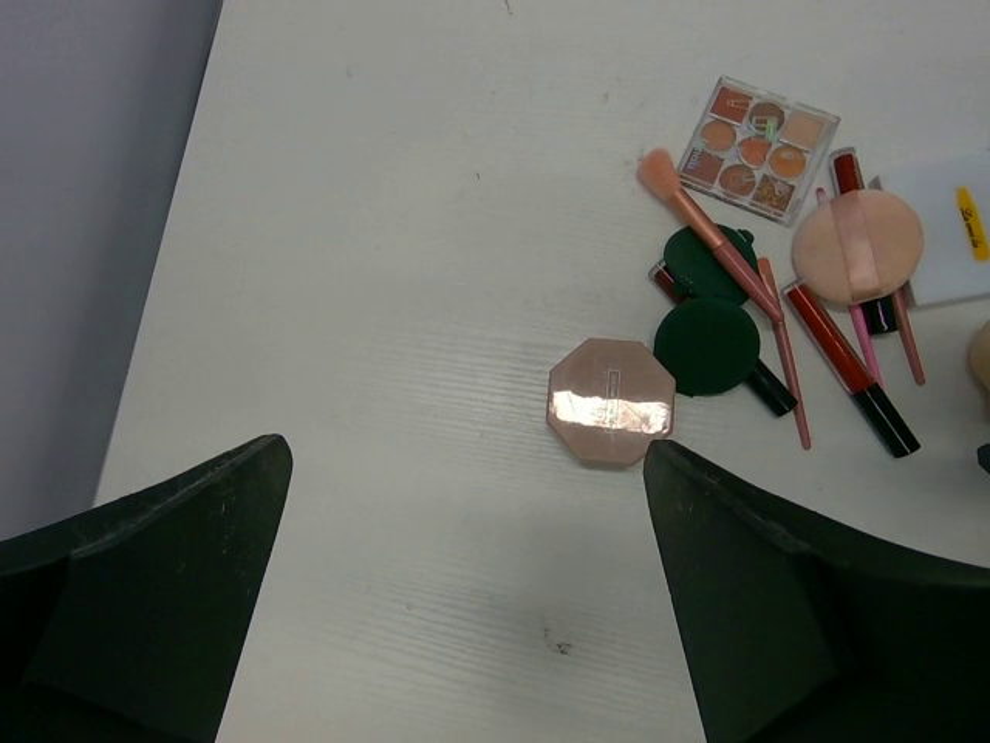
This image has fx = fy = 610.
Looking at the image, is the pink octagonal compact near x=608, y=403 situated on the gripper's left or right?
right

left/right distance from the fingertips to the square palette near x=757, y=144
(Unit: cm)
right by 15 centimetres

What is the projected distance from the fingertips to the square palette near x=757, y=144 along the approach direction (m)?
approx. 0.24 metres

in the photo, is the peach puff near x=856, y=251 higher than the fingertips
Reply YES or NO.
YES

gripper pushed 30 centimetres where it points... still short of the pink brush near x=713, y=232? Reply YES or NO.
NO

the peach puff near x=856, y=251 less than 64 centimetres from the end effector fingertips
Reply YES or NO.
YES

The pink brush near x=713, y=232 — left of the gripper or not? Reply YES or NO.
NO

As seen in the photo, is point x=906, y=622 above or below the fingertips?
below

